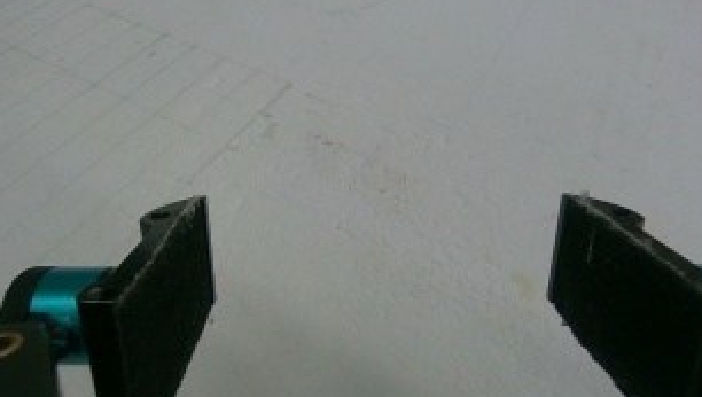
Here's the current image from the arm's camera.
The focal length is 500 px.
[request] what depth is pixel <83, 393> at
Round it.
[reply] About 13cm
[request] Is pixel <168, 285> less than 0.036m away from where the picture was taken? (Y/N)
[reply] N
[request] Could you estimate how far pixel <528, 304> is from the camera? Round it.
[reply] About 16cm
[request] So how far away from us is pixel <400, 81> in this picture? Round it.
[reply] About 23cm
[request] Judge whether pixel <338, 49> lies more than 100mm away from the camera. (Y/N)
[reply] Y
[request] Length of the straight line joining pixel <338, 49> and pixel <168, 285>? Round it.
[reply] About 19cm
